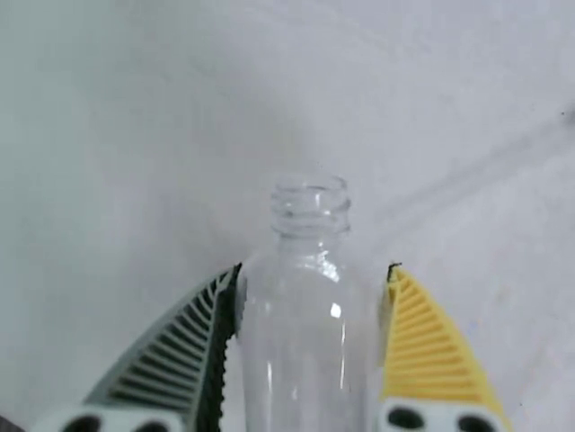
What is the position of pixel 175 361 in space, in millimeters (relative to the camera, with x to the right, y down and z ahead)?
(-26, 33, 92)

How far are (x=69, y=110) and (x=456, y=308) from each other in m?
0.230

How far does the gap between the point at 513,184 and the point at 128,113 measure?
19.6 centimetres

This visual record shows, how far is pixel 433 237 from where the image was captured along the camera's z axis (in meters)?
0.192

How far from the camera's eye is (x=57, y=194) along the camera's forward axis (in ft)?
0.764

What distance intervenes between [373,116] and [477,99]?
1.82 inches

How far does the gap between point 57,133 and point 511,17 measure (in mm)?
238

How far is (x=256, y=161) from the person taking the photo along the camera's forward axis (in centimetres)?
20.8

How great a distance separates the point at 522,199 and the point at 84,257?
228mm

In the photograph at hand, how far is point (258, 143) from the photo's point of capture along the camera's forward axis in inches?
8.15

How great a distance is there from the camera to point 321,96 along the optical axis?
0.199 meters

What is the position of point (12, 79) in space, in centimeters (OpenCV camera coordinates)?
(-16.1, -8.0, 23.5)

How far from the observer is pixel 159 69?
0.708 ft

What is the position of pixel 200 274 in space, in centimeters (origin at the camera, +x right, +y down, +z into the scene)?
(-4.7, 3.1, 21.8)

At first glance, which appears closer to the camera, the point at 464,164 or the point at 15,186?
the point at 464,164

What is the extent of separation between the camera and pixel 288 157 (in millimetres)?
204

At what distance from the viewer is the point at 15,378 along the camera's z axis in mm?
247

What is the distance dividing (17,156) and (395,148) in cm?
21.4

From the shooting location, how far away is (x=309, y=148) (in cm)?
20.2
